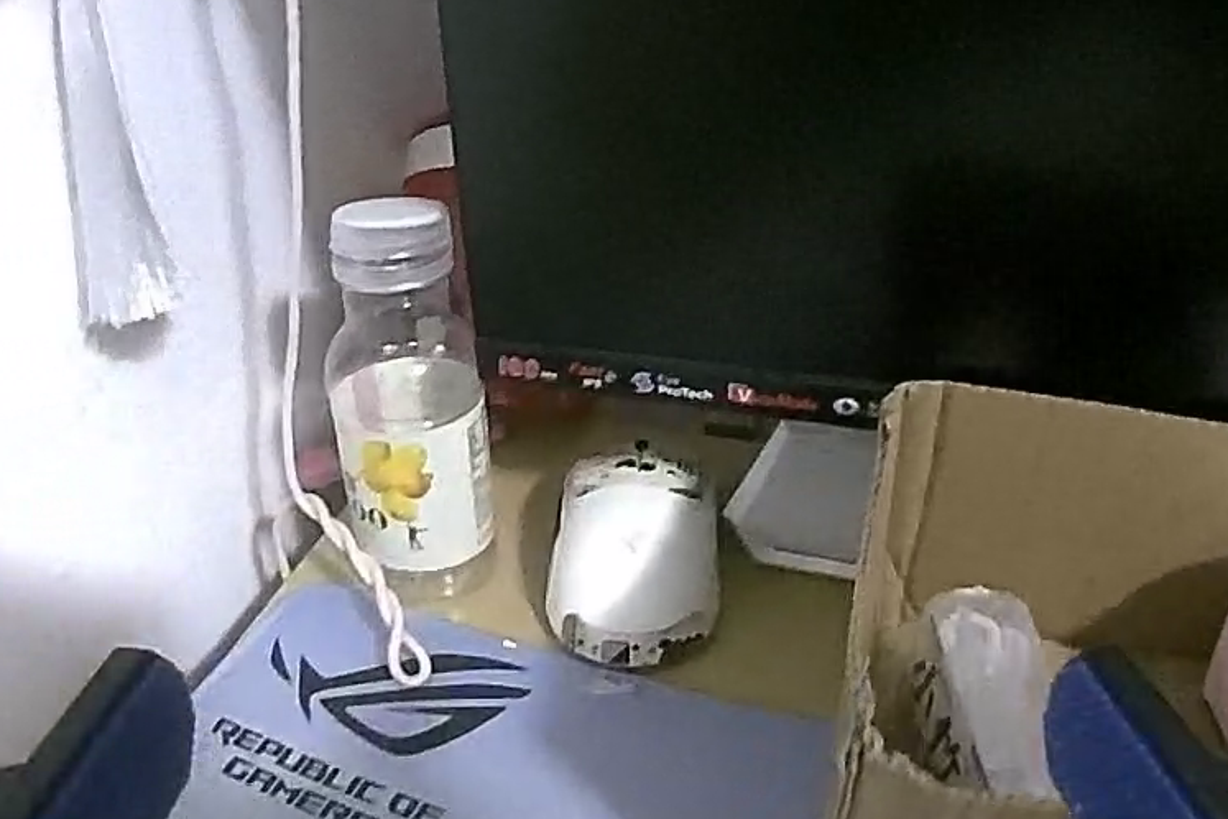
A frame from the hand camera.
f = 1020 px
**Question:** With only leftward moves allowed in the camera's view, which of the white mouse or the small bottle at <401, 375> should be moved to close the gap between them?
**Answer:** The white mouse.

**Question:** Tearing strips off a print of this image starting at its bottom, which of the white mouse or the small bottle at <401, 375> is torn away first?
**Answer:** The white mouse.

**Question:** With left and right reversed by mistake, which of the white mouse or the small bottle at <401, 375> would be picked as 'the one on the left'?
**Answer:** The white mouse.

**Question:** Suppose the photo is turned upside down. Does the white mouse end up nearer the top than the small bottle at <401, 375>?
**Answer:** Yes.

